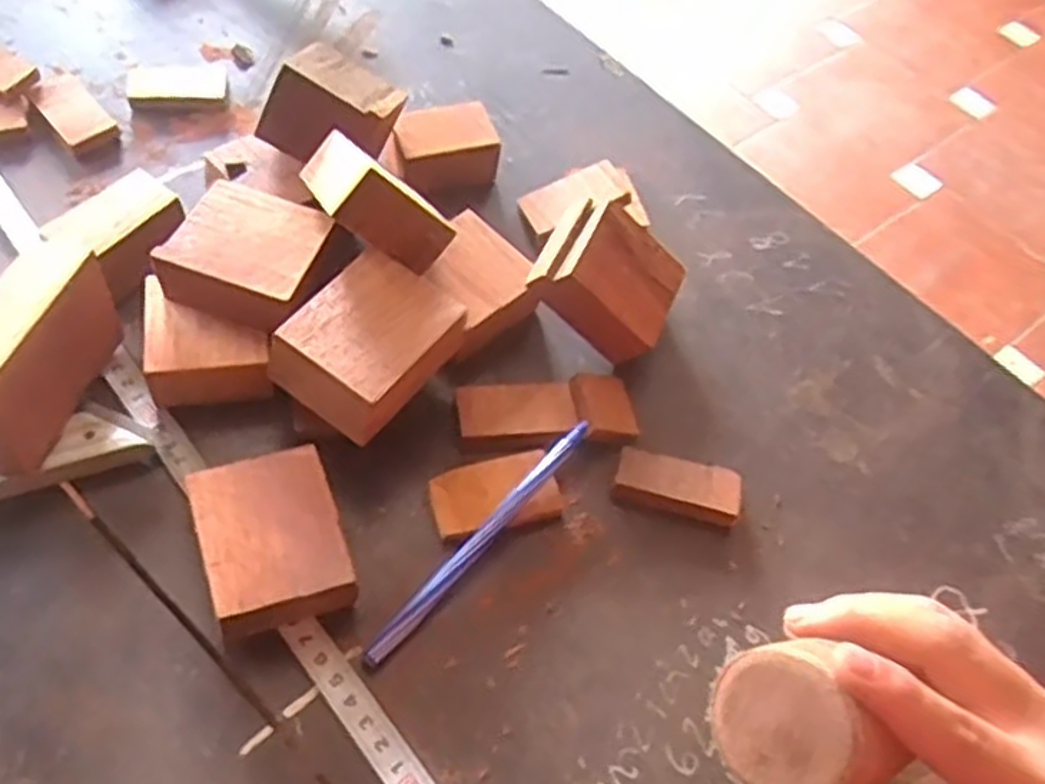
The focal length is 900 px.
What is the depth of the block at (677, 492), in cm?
40.4
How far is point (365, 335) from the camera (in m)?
0.38
